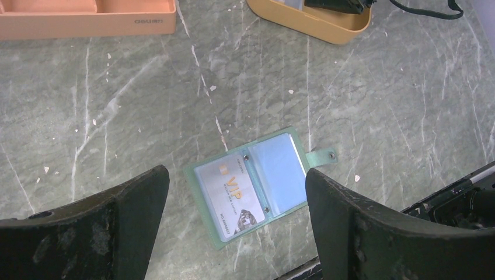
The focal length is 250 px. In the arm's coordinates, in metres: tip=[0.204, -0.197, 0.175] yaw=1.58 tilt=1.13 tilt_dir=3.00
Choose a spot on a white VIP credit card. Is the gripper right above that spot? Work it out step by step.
White VIP credit card: at (227, 184)
Going straight down, the gripper lands at: (201, 183)
Error right in the image ≈ 0.031 m
Error up in the image ≈ 0.001 m
Image right, in the arm's axes = (cos(yaw), sin(yaw)) = (cos(1.58), sin(1.58)) = (-0.009, 1.000)
Image up, in the arm's axes = (-sin(yaw), cos(yaw)) = (-1.000, -0.009)
Move = error right * image right + error up * image up = 0.031 * (-0.009, 1.000) + 0.001 * (-1.000, -0.009) = (-0.001, 0.031) m
Goal = tip + move = (0.204, -0.197) + (-0.001, 0.031) = (0.203, -0.166) m
Distance to move = sqrt((-0.001)^2 + 0.031^2) = 0.031 m
Lined up (within 0.02 m)? 0.031 >= 0.02, so no
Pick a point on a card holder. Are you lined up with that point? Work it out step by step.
Card holder: at (246, 183)
Going straight down, the gripper lands at: (201, 183)
Error right in the image ≈ 0.055 m
Error up in the image ≈ 0.001 m
Image right, in the arm's axes = (cos(yaw), sin(yaw)) = (cos(1.58), sin(1.58)) = (-0.009, 1.000)
Image up, in the arm's axes = (-sin(yaw), cos(yaw)) = (-1.000, -0.009)
Move = error right * image right + error up * image up = 0.055 * (-0.009, 1.000) + 0.001 * (-1.000, -0.009) = (-0.001, 0.055) m
Goal = tip + move = (0.204, -0.197) + (-0.001, 0.055) = (0.203, -0.142) m
Distance to move = sqrt((-0.001)^2 + 0.055^2) = 0.055 m
Lined up (within 0.02 m)? 0.055 >= 0.02, so no
